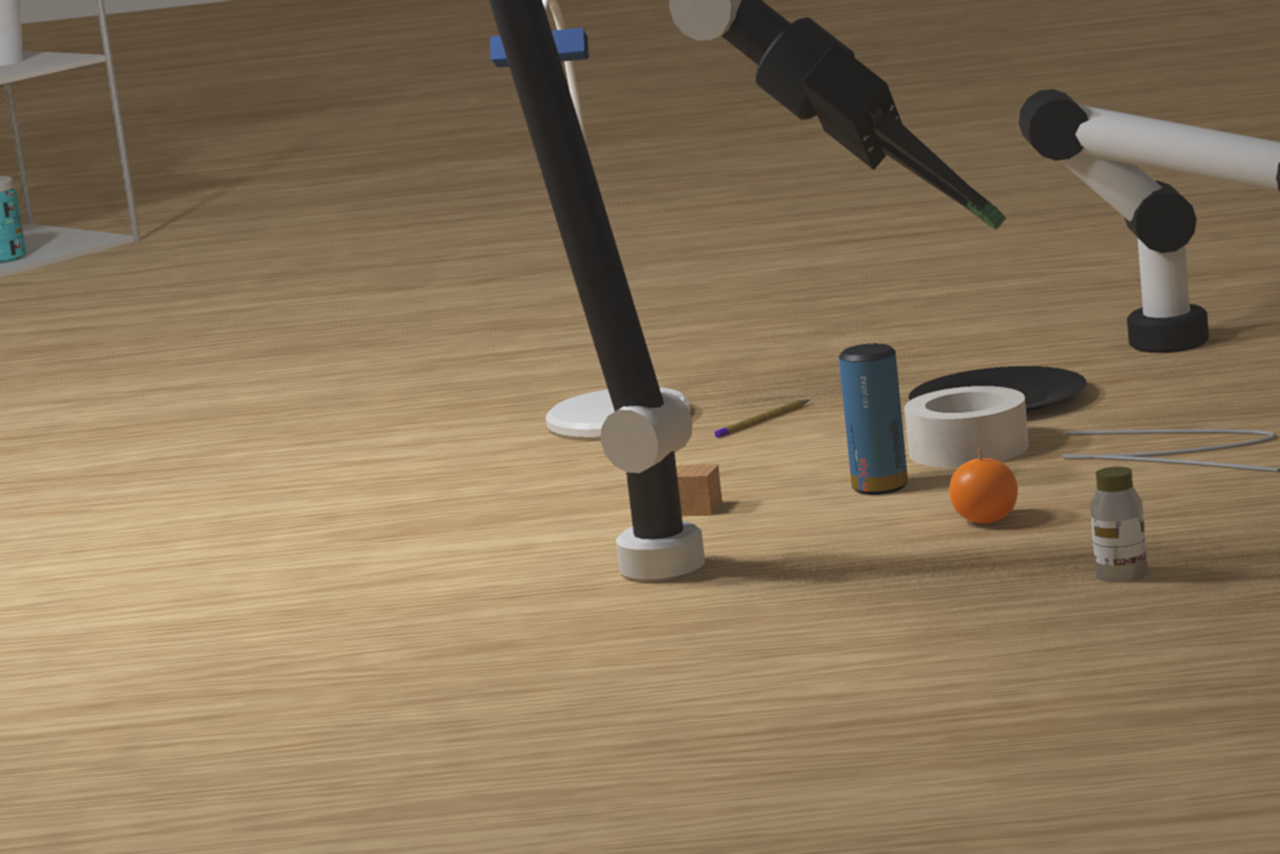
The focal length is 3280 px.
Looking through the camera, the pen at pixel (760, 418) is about 3.34 m away.
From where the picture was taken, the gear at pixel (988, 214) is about 2.63 m away.
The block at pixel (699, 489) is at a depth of 3.04 m.
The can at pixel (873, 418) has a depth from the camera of 3.02 m.
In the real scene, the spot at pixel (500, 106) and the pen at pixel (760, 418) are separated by 2.29 m, point to point.
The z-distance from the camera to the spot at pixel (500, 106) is 5.54 m.
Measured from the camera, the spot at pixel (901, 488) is 3.05 m away.
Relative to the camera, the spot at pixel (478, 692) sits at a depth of 2.63 m.
